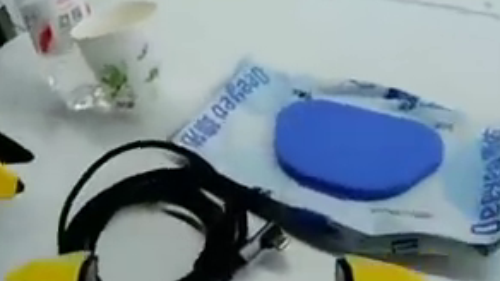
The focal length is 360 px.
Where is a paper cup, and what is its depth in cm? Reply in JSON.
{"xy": [113, 41], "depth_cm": 24.6}
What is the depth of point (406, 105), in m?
0.225
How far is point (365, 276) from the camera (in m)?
0.082
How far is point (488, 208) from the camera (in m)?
0.130
